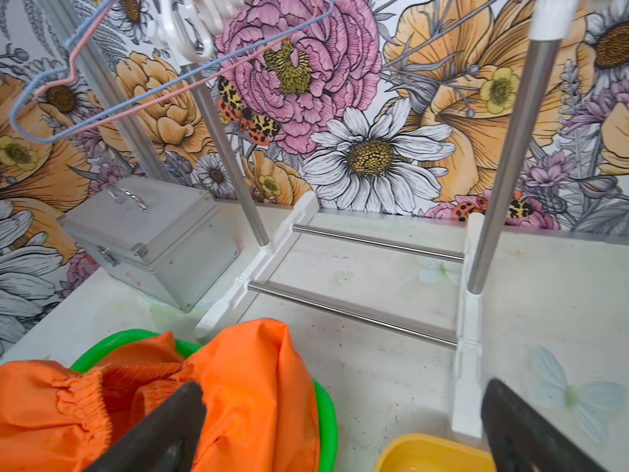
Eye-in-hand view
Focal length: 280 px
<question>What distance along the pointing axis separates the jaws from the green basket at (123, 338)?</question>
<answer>About 9.2 in, forward only.</answer>
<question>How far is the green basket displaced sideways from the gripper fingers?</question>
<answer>12.4 in to the left, approximately.</answer>
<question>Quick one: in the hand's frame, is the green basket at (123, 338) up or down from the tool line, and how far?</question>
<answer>Shift 8.7 in down.</answer>
